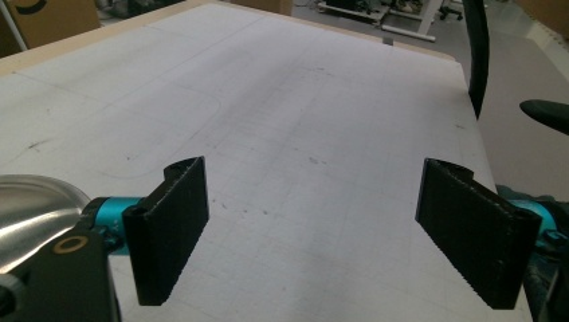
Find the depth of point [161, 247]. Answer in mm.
71 millimeters
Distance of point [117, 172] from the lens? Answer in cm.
23 centimeters
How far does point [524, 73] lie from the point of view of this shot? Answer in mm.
2324 millimeters
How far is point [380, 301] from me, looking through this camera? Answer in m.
0.18 meters
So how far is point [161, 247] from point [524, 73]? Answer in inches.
121 inches
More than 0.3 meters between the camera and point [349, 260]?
no
